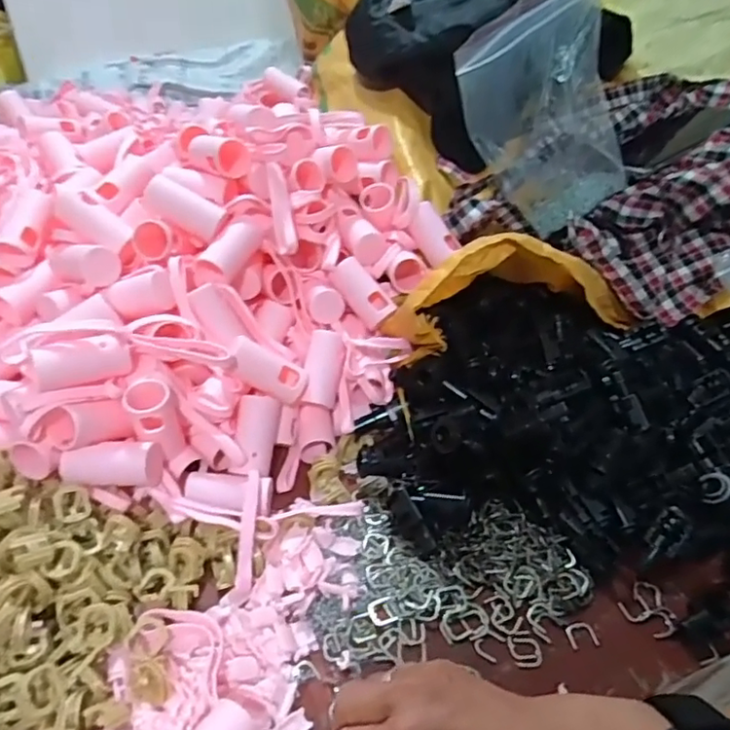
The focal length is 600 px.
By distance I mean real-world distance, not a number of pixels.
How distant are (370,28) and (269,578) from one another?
539 millimetres

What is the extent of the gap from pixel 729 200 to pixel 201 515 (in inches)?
22.06

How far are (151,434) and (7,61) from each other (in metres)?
0.88

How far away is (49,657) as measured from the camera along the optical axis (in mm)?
350

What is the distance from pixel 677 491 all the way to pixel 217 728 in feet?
1.23

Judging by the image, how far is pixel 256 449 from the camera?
46.0 cm

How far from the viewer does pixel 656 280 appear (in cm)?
62.5

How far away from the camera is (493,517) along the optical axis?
1.522 ft

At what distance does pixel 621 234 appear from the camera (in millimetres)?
640

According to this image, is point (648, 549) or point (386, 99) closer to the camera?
point (648, 549)

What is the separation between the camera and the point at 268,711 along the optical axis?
0.35 metres

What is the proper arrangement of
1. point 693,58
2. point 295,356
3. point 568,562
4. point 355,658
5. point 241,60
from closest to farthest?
point 355,658 → point 568,562 → point 295,356 → point 693,58 → point 241,60

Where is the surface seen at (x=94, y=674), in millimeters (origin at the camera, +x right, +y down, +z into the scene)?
(-159, 182, 353)

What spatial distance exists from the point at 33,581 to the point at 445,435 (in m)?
0.29

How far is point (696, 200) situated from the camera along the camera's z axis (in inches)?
23.76

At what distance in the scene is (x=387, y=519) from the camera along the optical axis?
0.46 metres

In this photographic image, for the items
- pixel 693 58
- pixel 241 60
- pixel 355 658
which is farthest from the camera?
pixel 241 60

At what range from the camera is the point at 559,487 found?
47.7 centimetres

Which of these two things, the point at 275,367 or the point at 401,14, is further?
the point at 401,14

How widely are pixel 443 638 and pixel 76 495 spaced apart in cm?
27.0

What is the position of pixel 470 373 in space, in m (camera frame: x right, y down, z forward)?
(0.090, 0.007, 0.511)

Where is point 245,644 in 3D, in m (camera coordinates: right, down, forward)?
(-0.075, 0.177, 0.378)

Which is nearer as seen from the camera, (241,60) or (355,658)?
(355,658)
